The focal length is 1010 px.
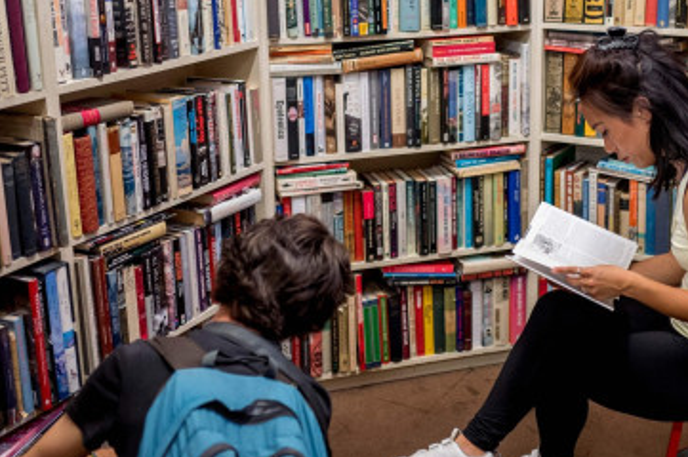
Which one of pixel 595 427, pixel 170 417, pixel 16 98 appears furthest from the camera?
pixel 595 427

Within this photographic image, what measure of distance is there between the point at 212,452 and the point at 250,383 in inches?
4.4

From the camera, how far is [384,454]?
2958 mm

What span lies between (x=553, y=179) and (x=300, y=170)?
865mm

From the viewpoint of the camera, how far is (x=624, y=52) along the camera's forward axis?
2154 mm

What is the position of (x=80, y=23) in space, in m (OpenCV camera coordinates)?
(-0.62, -0.48, 2.41)

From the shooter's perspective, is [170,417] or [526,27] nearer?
[170,417]

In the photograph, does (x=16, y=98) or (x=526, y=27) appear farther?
(x=526, y=27)

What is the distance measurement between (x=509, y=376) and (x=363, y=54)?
119 centimetres

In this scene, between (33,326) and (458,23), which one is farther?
(458,23)

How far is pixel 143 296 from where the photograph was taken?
8.93 ft

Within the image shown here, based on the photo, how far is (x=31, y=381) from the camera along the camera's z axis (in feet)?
7.88

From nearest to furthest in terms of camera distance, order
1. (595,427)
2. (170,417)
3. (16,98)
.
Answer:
(170,417), (16,98), (595,427)

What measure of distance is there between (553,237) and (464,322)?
113 centimetres

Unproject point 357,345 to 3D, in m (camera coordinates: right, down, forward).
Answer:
(0.05, 0.38, 3.34)

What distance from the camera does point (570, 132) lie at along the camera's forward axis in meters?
3.28

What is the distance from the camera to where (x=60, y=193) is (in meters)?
2.40

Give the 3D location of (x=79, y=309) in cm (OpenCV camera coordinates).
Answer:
(-63, 19, 252)

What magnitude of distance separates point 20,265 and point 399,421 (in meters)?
1.30

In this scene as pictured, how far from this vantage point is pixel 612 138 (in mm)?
2209

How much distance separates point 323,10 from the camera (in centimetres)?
303

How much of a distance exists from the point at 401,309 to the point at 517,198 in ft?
1.77

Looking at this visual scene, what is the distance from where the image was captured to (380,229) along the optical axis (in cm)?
328
